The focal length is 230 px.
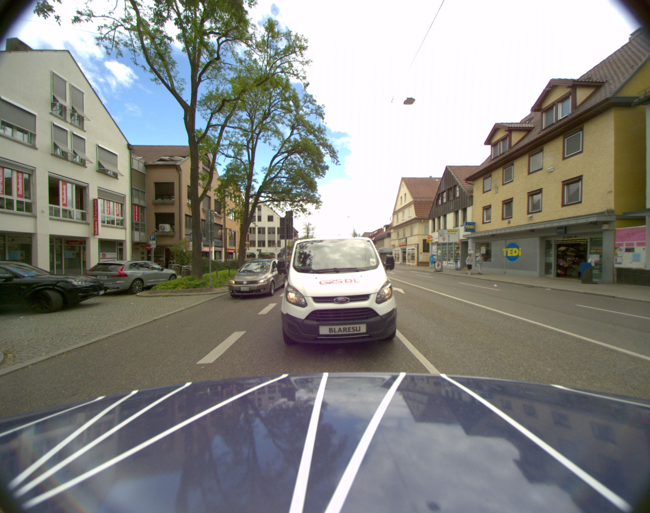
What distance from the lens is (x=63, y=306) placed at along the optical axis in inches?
309

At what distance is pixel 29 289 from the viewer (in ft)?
23.4

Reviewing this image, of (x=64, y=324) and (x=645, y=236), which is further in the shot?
(x=645, y=236)

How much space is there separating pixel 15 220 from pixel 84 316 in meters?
12.4

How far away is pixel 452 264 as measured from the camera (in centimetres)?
2518

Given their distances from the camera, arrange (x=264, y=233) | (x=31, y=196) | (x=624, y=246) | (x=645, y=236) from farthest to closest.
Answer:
(x=264, y=233) > (x=31, y=196) > (x=624, y=246) > (x=645, y=236)

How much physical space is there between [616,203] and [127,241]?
3311cm

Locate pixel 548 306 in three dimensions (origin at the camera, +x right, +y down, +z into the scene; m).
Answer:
(6.97, 1.48, 7.16)

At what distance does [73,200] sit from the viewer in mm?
16267

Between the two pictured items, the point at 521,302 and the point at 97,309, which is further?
the point at 97,309

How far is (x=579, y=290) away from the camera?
10.1 metres

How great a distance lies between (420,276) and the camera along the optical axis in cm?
1776

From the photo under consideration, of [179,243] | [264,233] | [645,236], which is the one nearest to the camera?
[645,236]

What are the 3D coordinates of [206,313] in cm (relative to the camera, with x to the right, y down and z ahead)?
(-387, 176, 735)

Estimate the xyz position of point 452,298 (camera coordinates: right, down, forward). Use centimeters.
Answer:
(462, 145, 839)

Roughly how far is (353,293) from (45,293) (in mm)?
10556

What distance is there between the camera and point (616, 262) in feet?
35.5

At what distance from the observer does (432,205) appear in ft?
114

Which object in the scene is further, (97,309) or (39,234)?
(39,234)

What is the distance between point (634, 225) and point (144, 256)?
38.3 m

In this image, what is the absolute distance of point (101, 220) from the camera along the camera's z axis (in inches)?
694

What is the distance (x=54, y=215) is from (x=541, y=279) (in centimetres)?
3149

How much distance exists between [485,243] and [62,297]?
86.6ft
